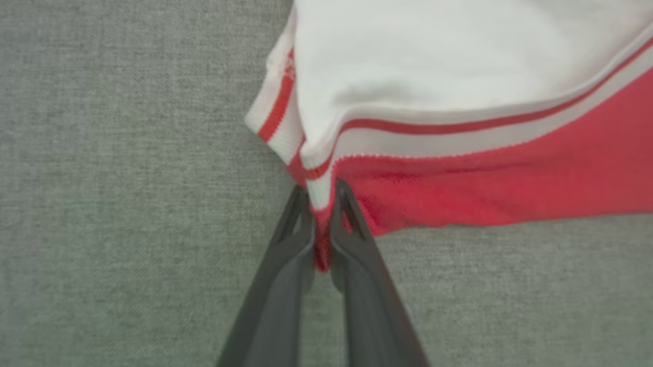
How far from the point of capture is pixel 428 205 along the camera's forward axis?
107 millimetres

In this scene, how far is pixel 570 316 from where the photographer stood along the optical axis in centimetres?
11.2

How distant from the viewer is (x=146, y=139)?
3.75 inches

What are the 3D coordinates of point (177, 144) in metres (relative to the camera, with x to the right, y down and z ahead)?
(-0.043, -0.011, 0.097)

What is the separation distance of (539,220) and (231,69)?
0.360 ft

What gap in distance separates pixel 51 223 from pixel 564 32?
177mm

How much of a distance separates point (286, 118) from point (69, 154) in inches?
2.47

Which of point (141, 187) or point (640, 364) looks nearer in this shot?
point (141, 187)

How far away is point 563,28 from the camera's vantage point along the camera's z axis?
0.396 feet

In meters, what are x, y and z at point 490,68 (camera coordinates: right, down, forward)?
(0.054, -0.038, 0.113)

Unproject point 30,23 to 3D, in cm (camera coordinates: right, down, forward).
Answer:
(-9.0, -4.9, 9.4)

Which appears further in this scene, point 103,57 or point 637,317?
point 637,317

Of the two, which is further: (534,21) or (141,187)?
(534,21)

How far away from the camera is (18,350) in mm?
86

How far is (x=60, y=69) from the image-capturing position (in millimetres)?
94

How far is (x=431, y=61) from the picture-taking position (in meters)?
0.110

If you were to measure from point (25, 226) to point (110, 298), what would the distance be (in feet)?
0.102

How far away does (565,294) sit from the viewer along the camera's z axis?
0.112 meters

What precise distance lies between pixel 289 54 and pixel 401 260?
72 mm

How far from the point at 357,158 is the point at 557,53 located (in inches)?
3.24

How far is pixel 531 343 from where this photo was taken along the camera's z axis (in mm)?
109
